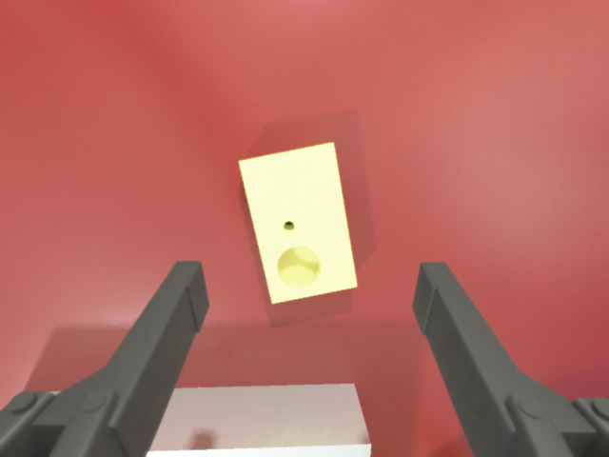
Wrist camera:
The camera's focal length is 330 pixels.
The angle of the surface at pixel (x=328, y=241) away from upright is 90 deg.
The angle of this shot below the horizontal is 76 deg.
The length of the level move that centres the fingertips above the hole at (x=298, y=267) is 30 millimetres.
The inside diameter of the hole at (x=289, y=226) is 8 millimetres.
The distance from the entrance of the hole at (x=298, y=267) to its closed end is 13 millimetres.
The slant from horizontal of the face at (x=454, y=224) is 0 deg.
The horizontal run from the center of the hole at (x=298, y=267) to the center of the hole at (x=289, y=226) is 29 millimetres.
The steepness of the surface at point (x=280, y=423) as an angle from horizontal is 90 deg.
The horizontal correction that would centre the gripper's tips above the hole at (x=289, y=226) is 8 millimetres.
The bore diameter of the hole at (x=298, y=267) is 30 millimetres.
